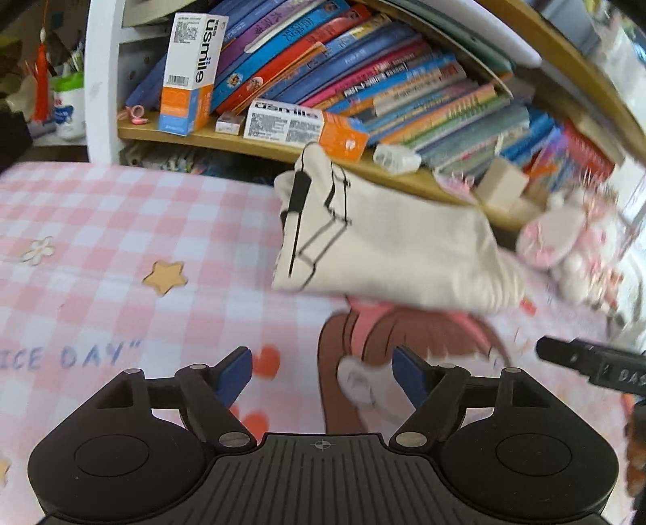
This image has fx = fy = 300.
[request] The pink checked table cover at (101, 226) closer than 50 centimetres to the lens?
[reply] Yes
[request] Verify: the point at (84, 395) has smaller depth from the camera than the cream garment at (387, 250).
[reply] Yes
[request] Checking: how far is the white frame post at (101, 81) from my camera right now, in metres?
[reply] It's roughly 0.213 metres from the lens.
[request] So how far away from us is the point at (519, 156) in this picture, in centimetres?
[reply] 38.7 centimetres or so.
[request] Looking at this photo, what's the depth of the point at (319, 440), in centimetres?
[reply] Looks like 6.0 centimetres.
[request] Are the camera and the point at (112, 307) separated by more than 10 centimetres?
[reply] Yes
